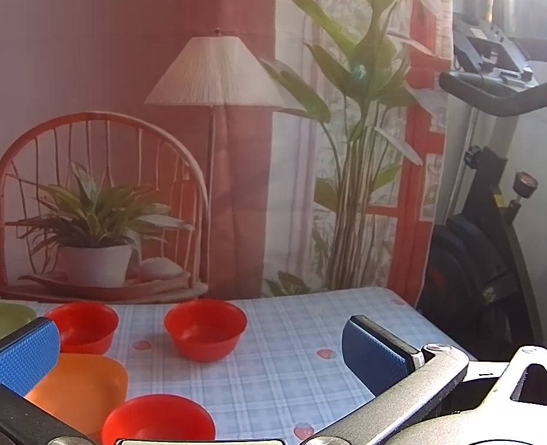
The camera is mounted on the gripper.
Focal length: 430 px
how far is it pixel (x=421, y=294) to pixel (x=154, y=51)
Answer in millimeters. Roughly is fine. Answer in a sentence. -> The 3D distance between pixel (x=421, y=294) and pixel (x=154, y=51) comes to 871 mm.
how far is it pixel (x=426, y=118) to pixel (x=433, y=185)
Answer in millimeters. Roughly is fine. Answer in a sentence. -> The 3D distance between pixel (x=426, y=118) and pixel (x=433, y=185) comes to 150 mm.
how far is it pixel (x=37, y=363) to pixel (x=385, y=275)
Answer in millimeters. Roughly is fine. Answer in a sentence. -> The 3D distance between pixel (x=37, y=363) and pixel (x=385, y=275) comes to 934 mm.
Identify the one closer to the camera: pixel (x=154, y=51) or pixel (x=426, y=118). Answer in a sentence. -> Of pixel (x=426, y=118) and pixel (x=154, y=51), the one nearer the lens is pixel (x=154, y=51).
